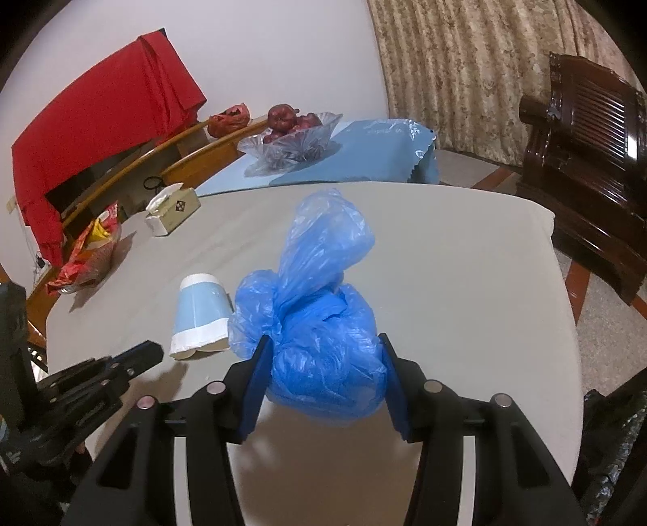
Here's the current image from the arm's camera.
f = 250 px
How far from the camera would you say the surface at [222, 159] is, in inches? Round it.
That's 43 inches.
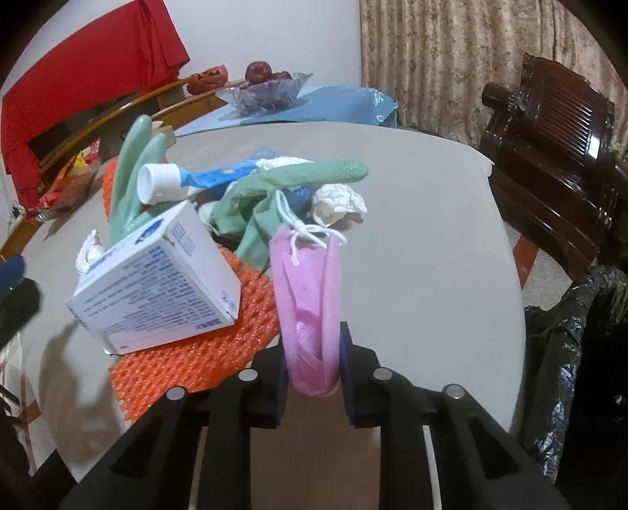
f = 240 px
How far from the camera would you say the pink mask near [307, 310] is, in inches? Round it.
That's 4 inches.
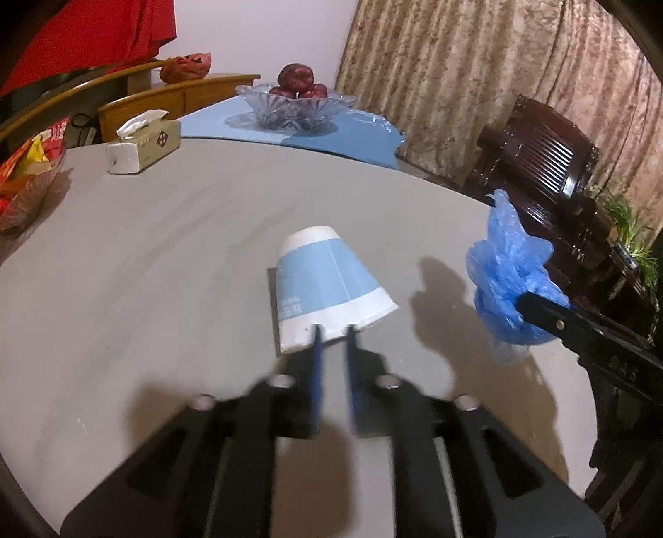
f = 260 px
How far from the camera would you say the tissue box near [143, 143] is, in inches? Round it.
That's 10 inches.
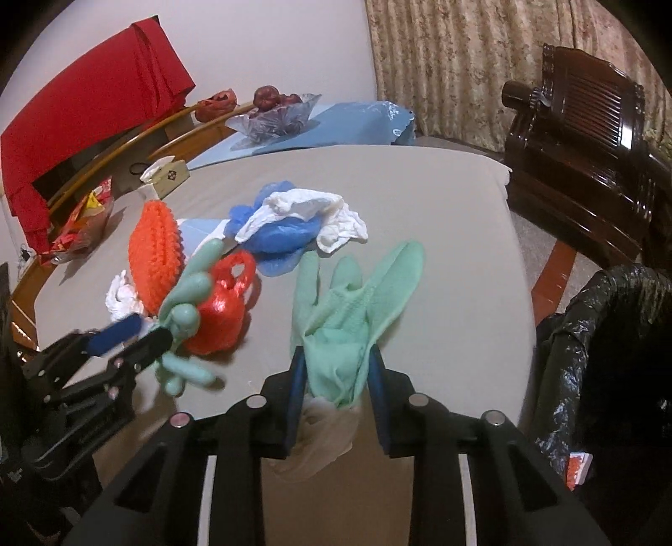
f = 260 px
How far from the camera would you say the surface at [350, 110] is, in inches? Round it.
That's 27 inches.
